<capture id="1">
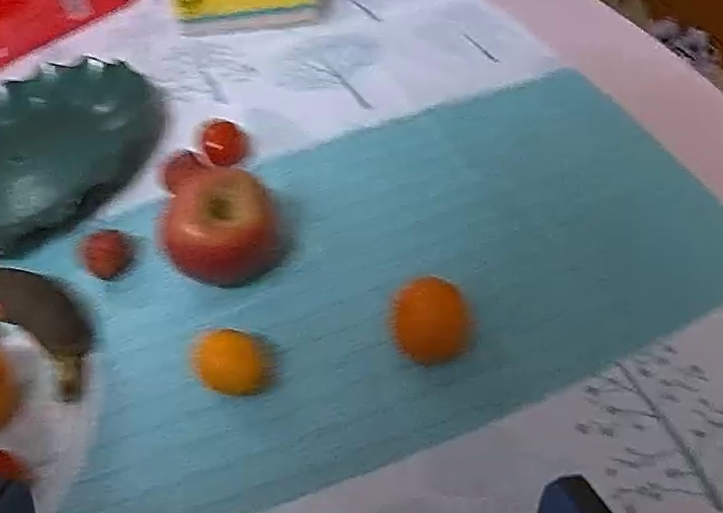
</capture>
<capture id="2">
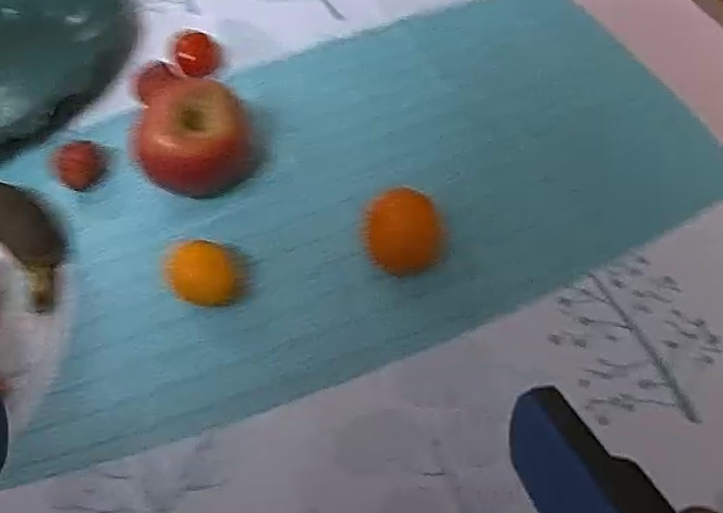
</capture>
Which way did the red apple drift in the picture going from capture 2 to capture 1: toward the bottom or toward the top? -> toward the bottom
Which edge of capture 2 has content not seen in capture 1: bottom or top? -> bottom
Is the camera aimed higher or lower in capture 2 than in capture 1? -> lower
